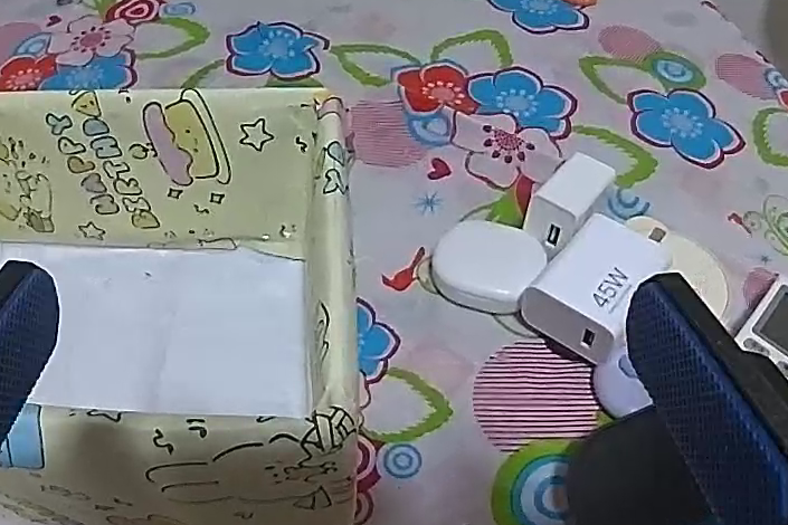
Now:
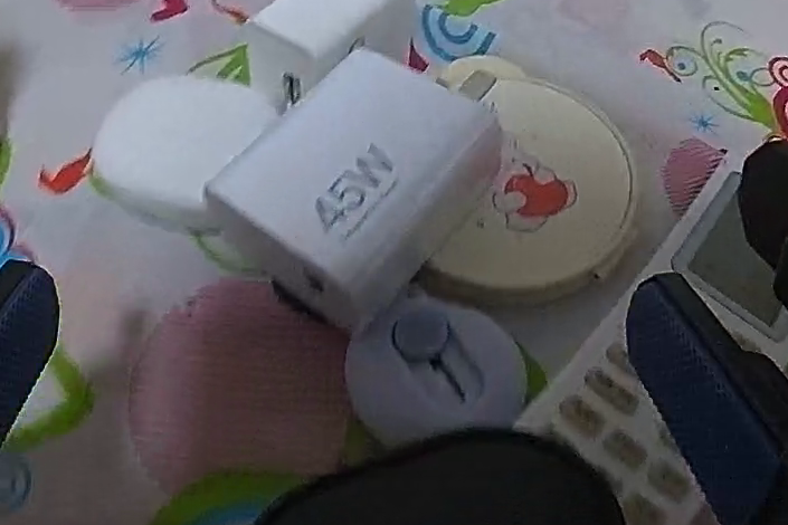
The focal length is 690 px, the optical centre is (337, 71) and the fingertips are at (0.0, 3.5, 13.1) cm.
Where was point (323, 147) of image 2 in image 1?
[589, 266]
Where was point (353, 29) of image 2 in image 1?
[593, 201]
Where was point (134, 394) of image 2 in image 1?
[476, 405]
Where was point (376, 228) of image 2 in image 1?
[623, 308]
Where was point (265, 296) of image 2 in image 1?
[542, 349]
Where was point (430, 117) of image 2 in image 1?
[642, 252]
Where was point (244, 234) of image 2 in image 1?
[551, 310]
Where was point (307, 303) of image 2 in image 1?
[574, 349]
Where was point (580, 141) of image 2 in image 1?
[701, 268]
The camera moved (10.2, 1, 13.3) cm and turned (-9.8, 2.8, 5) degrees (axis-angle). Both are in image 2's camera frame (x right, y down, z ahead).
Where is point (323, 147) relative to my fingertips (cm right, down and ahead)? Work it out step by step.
In image 1: (589, 266)
Lens distortion: too large to triangulate
Depth ≈ 15.4 cm
Right of the camera = (x - centre x) × depth / focal length = (323 - 337) × 15.4 / 690 = -0.3 cm
Down from the camera = (y - centre y) × depth / focal length = (147 - 71) × 15.4 / 690 = 1.7 cm
Offset = (right, down, depth) - fingertips = (-0.3, 1.7, 15.4) - (0.0, 3.5, 13.1) = (-0.3, -1.8, 2.3) cm
If I closed now, would that point be between the fingertips? no
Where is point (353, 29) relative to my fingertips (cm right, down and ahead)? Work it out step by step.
In image 1: (593, 201)
Lens distortion: too large to triangulate
Depth ≈ 18.4 cm
Right of the camera = (x - centre x) × depth / focal length = (353 - 337) × 18.4 / 690 = 0.4 cm
Down from the camera = (y - centre y) × depth / focal length = (29 - 71) × 18.4 / 690 = -1.1 cm
Offset = (right, down, depth) - fingertips = (0.4, -1.1, 18.4) - (0.0, 3.5, 13.1) = (0.4, -4.6, 5.3) cm
If I closed now, would that point be between the fingertips? no
